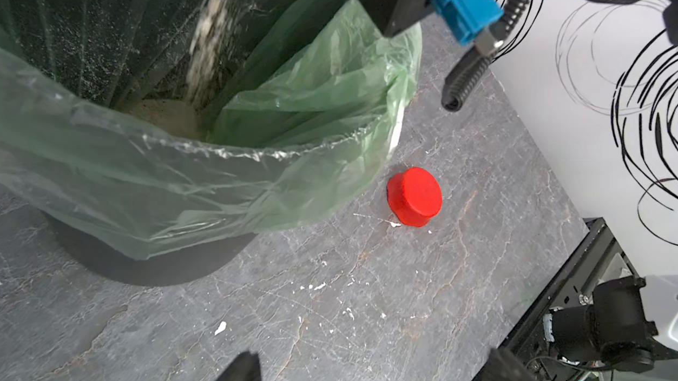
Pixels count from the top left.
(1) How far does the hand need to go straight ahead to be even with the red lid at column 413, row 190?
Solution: about 32.7 centimetres
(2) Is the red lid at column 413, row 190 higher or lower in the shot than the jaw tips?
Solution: higher
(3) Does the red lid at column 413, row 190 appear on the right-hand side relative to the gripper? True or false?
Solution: true
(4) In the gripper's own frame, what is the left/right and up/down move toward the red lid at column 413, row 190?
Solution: right: 5.2 centimetres; down: 15.3 centimetres
